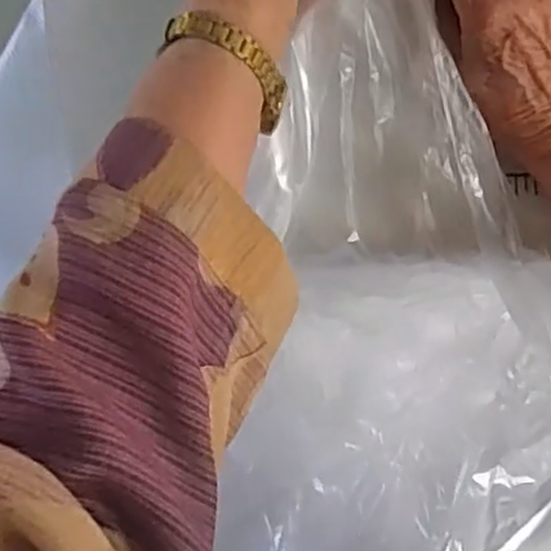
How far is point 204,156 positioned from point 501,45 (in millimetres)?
137

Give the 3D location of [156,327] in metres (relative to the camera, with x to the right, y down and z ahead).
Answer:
(-0.038, 0.017, 0.259)

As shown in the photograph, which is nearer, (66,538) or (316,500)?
(66,538)

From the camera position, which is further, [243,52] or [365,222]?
[365,222]

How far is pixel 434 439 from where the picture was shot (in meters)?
0.437

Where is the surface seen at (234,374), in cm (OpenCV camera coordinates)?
(-1.5, 4.1, 31.5)

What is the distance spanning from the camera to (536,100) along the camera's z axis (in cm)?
31.5

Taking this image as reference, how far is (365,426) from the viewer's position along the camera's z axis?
469mm

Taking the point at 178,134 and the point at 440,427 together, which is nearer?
the point at 178,134

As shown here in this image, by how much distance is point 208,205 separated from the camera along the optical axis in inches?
10.94

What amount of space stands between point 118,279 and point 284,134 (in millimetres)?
134

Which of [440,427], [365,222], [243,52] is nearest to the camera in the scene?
[243,52]

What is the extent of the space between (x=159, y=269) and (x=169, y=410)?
1.90 inches

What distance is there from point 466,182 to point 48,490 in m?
0.221

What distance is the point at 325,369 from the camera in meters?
0.461

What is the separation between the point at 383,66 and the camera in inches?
13.16

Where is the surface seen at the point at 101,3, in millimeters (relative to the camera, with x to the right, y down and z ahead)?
(-89, -144, 392)

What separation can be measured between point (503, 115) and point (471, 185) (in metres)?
0.037

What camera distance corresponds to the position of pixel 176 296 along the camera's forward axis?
0.861ft

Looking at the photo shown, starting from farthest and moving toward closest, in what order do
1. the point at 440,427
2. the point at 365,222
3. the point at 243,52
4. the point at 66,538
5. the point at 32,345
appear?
1. the point at 440,427
2. the point at 365,222
3. the point at 243,52
4. the point at 32,345
5. the point at 66,538

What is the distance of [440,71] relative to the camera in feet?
1.050

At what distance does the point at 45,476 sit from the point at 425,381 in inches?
10.44

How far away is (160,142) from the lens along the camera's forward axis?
0.276m
